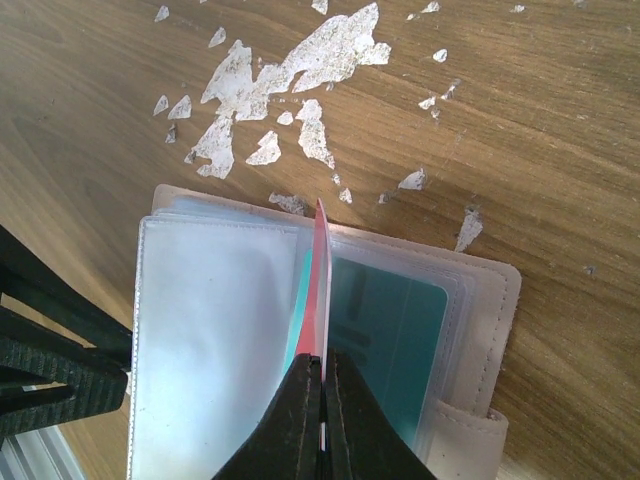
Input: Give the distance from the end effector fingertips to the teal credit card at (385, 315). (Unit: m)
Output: About 0.040 m
